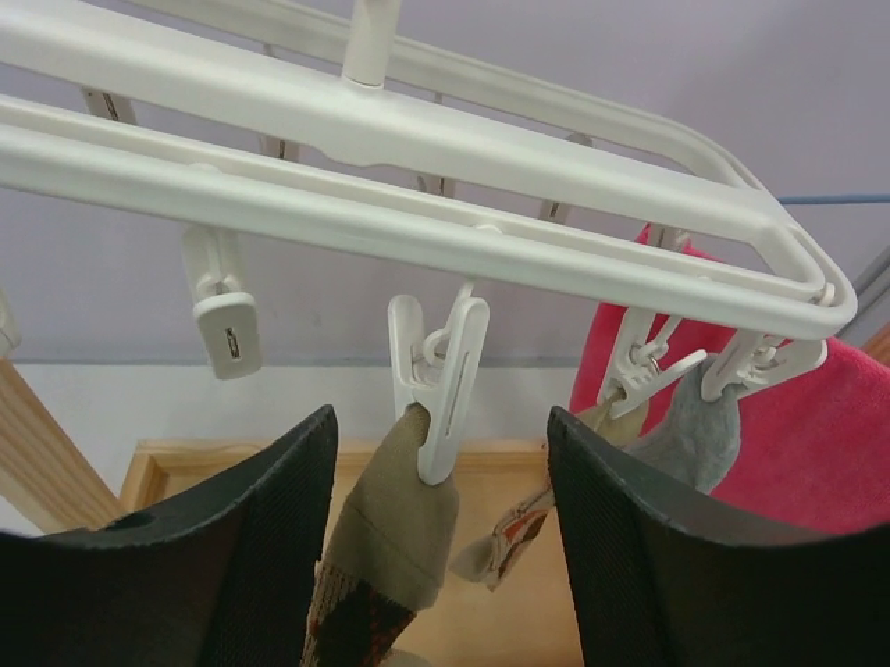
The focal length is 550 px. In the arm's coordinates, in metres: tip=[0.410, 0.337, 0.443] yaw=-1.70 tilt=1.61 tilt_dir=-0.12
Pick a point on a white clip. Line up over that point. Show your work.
White clip: at (431, 378)
Where the gripper would land: (435, 410)
Gap right in the picture ≈ -0.001 m
Gap up in the picture ≈ 0.011 m
Picture right, in the arm's axes = (cos(yaw), sin(yaw)) = (cos(-1.70), sin(-1.70)) = (-0.129, -0.992)
Picture up, in the arm's axes = (-sin(yaw), cos(yaw)) = (0.992, -0.129)
Move = gap right × picture right + gap up × picture up = -0.001 × (-0.129, -0.992) + 0.011 × (0.992, -0.129) = (0.011, 0.000) m
Goal = tip + move = (0.410, 0.337) + (0.011, 0.000) = (0.421, 0.337) m
Length of the move = √(0.011² + 0.000²) = 0.011 m
Already lined up (within 0.02 m)? 0.011 < 0.02, so yes
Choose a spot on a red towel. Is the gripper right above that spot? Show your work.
Red towel: at (811, 468)
Where the gripper would land: (435, 410)
Gap right in the picture ≈ 0.237 m
Gap up in the picture ≈ 0.071 m (measured parallel to the ground, though from here the point appears below the landing spot)
Picture right, in the arm's axes = (cos(yaw), sin(yaw)) = (cos(-1.70), sin(-1.70)) = (-0.129, -0.992)
Picture up, in the arm's axes = (-sin(yaw), cos(yaw)) = (0.992, -0.129)
Move = gap right × picture right + gap up × picture up = 0.237 × (-0.129, -0.992) + 0.071 × (0.992, -0.129) = (0.040, -0.244) m
Goal = tip + move = (0.410, 0.337) + (0.040, -0.244) = (0.450, 0.093) m
Length of the move = √(0.040² + (-0.244)²) = 0.247 m
Lined up (within 0.02 m)? 0.247 ≥ 0.02, so no
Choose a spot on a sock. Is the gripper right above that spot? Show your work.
Sock: at (381, 573)
Where the gripper would land: (435, 410)
Gap right in the picture ≈ -0.012 m
Gap up in the picture ≈ -0.032 m
Picture right, in the arm's axes = (cos(yaw), sin(yaw)) = (cos(-1.70), sin(-1.70)) = (-0.129, -0.992)
Picture up, in the arm's axes = (-sin(yaw), cos(yaw)) = (0.992, -0.129)
Move = gap right × picture right + gap up × picture up = -0.012 × (-0.129, -0.992) + (-0.032) × (0.992, -0.129) = (-0.030, 0.016) m
Goal = tip + move = (0.410, 0.337) + (-0.030, 0.016) = (0.380, 0.353) m
Length of the move = √((-0.030)² + 0.016²) = 0.034 m
Lined up (within 0.02 m)? 0.034 ≥ 0.02, so no
